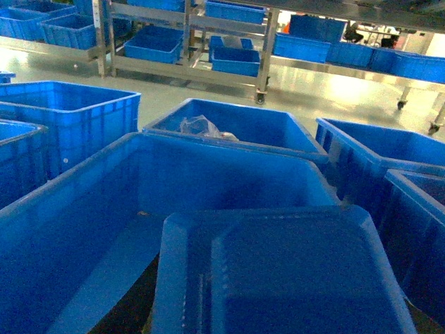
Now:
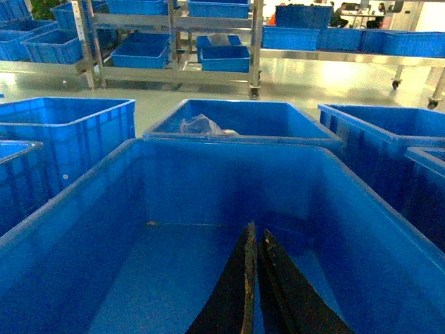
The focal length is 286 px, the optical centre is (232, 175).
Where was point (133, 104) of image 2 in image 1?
[139, 97]
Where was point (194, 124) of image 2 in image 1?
[194, 124]
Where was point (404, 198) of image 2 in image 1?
[380, 216]
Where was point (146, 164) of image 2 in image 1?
[142, 157]
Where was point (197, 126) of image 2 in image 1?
[197, 126]
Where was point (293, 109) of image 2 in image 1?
[291, 120]
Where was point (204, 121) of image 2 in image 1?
[204, 122]
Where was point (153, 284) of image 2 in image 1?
[135, 269]
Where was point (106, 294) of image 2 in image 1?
[90, 273]
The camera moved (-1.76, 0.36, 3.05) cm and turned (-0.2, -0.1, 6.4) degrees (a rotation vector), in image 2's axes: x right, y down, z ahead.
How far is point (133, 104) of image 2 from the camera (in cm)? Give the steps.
In image 1: (139, 97)
Lens distortion: small
With the camera's turn undone = (139, 97) rotated by (0.2, 0.1, -6.4) degrees = (131, 107)
Parallax in y = 107 - 104 = 3 px, too small to triangulate
Depth ≈ 91.3 cm
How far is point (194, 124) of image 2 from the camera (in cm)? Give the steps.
In image 1: (194, 124)
Lens distortion: small
With the camera's turn undone = (194, 124) rotated by (0.2, 0.1, -6.4) degrees = (189, 128)
Parallax in x = 189 - 194 = -5 px, too small to triangulate
Depth ≈ 72.6 cm
